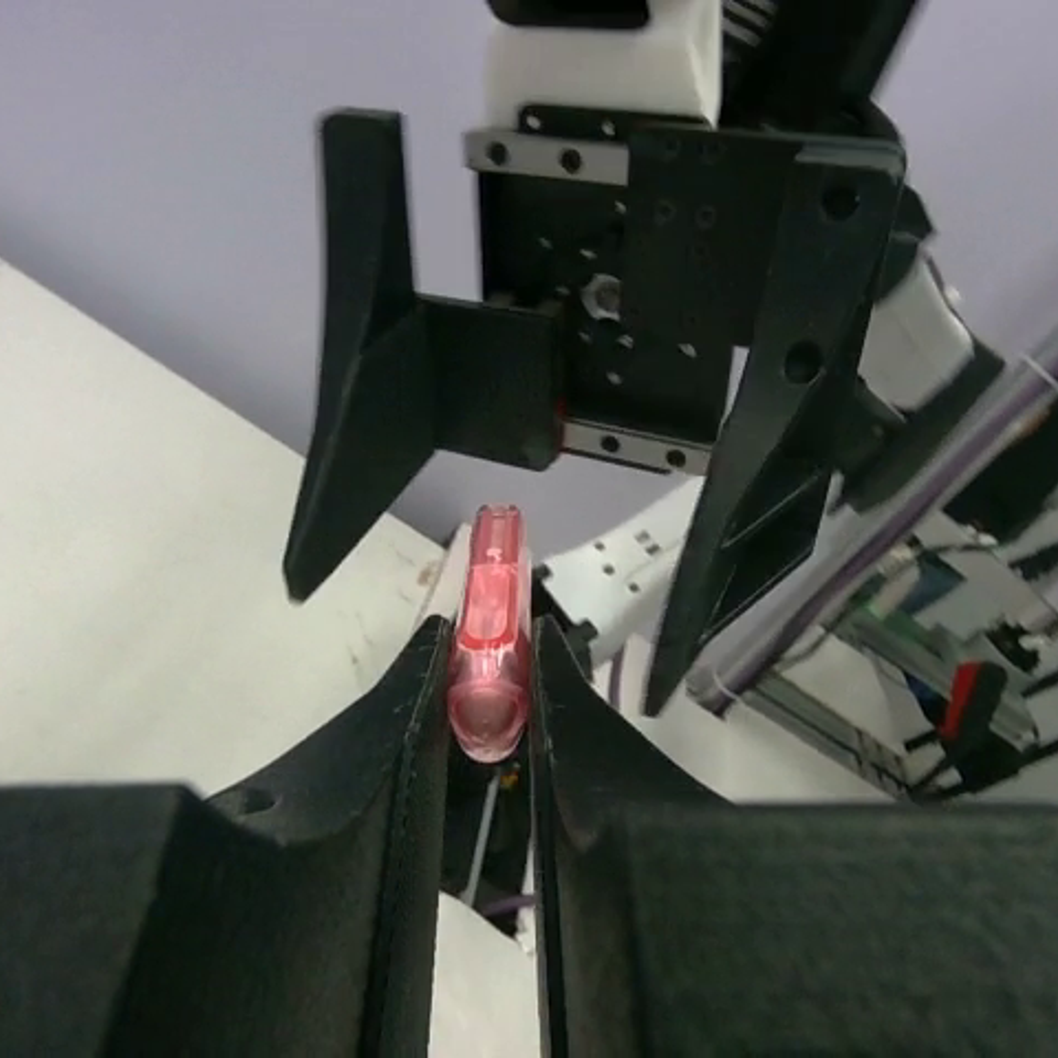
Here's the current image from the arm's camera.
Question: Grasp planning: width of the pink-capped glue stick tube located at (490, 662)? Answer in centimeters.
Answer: Just about 1.2 centimeters.

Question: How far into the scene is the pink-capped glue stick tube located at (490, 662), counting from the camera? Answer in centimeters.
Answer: The depth is 12.8 centimeters.

